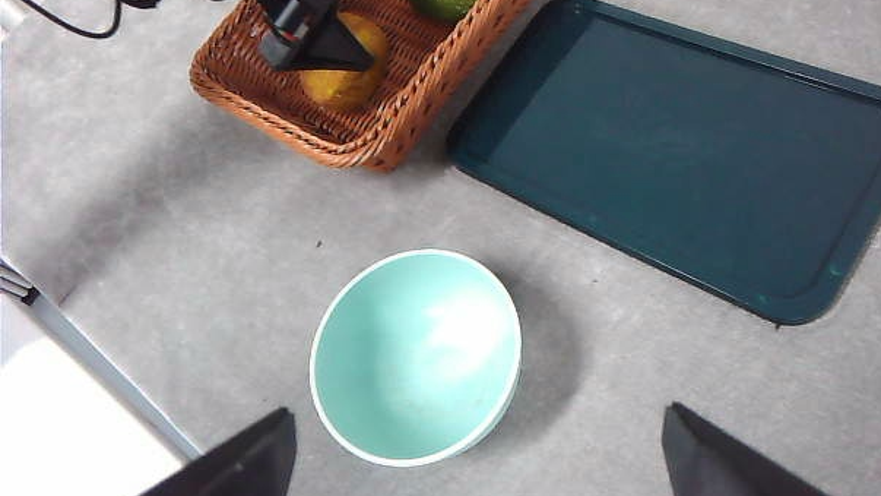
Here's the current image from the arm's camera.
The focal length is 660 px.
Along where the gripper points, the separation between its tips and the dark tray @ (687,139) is 31.6cm.
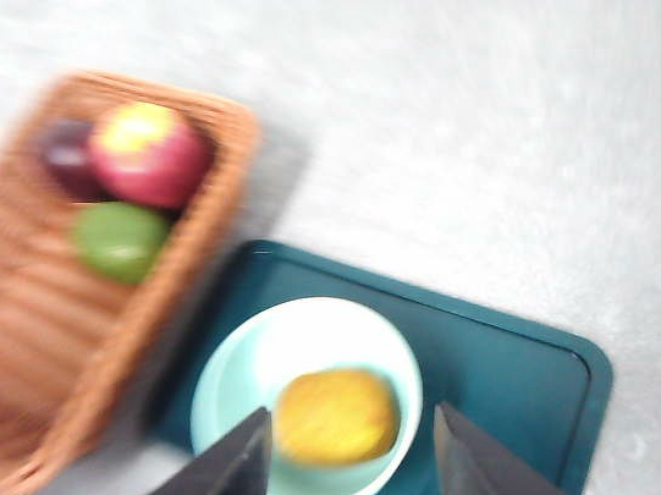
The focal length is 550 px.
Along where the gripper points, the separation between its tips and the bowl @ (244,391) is 18.0cm.
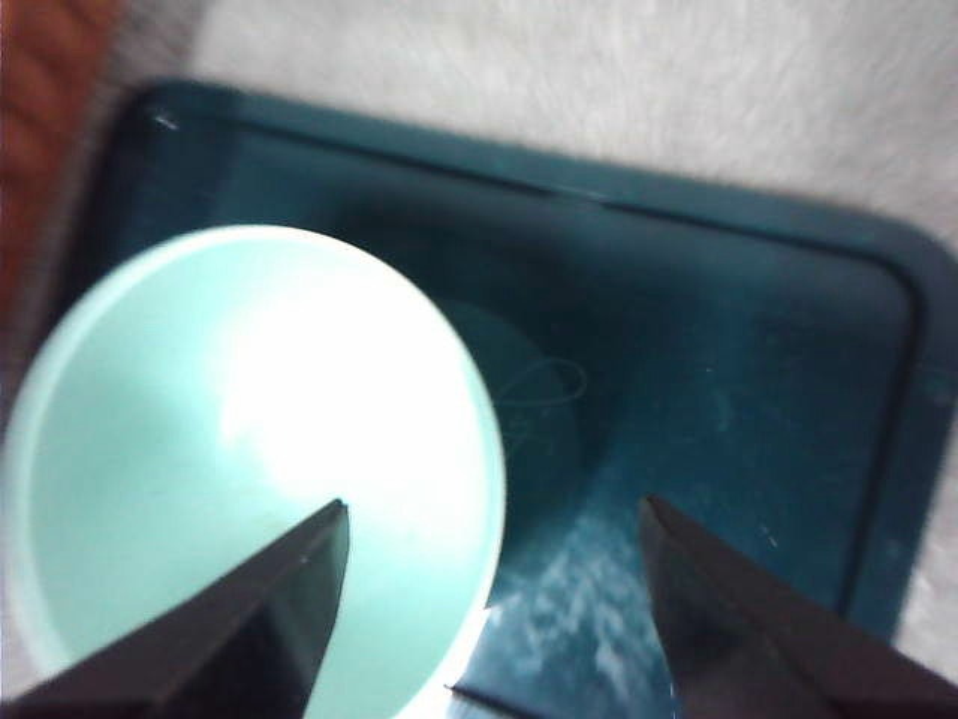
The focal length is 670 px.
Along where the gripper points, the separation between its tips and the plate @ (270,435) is 7.6cm.
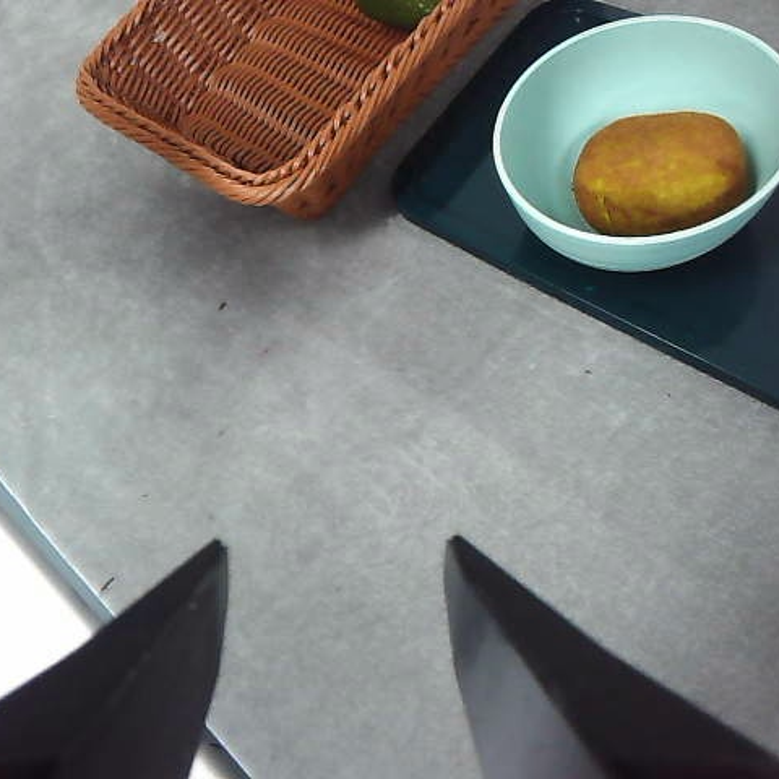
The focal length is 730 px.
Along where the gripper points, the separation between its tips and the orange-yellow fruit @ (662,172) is 21.0cm.
